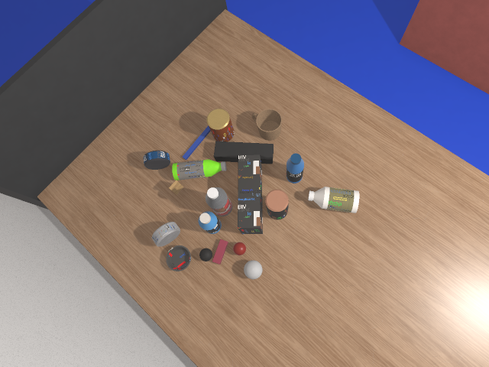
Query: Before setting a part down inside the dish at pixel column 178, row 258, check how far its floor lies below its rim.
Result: 1.9 cm
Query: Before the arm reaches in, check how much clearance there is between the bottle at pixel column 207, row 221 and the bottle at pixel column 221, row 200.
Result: 0.8 cm
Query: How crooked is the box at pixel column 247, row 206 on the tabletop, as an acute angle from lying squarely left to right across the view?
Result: 90°
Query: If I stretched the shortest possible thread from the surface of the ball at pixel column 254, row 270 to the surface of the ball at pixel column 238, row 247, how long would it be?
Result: 2.8 cm
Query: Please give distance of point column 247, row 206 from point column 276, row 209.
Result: 8.4 cm
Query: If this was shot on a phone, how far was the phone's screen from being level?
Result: 18°
